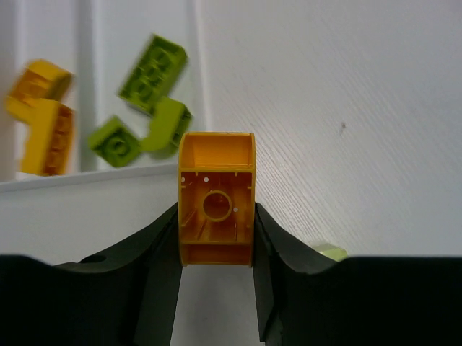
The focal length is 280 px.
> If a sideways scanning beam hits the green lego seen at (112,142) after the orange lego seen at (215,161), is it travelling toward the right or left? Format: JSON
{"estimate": "left"}
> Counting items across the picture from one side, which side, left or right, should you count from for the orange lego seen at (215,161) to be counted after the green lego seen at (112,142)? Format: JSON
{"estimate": "left"}
